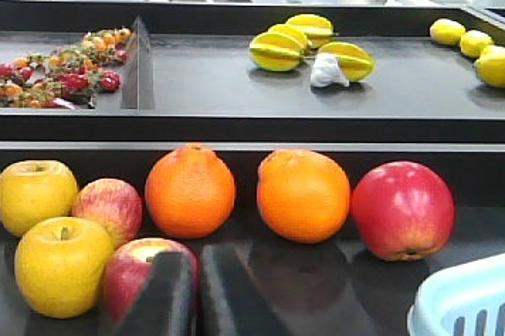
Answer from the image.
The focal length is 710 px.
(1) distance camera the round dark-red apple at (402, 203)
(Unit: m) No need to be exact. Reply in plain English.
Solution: 0.65 meters from the camera.
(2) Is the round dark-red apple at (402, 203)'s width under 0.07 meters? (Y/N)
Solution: N
